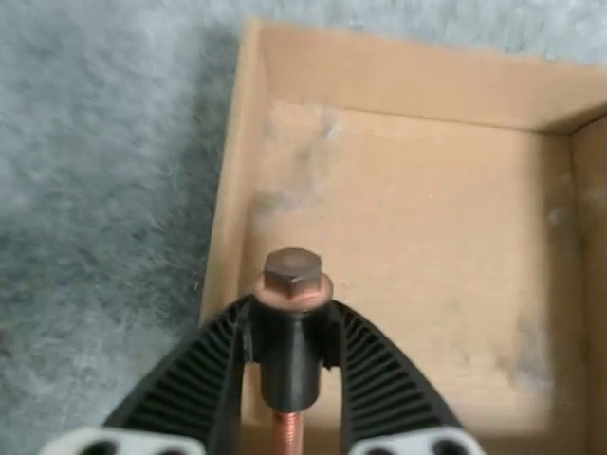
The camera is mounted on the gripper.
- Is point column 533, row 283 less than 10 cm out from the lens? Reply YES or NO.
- NO
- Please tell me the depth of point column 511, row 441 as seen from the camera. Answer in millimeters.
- 172 mm
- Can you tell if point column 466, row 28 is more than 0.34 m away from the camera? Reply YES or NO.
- NO
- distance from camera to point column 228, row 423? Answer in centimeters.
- 8.8 cm
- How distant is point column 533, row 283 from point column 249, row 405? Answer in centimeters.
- 13.0 cm
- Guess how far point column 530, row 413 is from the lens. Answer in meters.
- 0.176 m
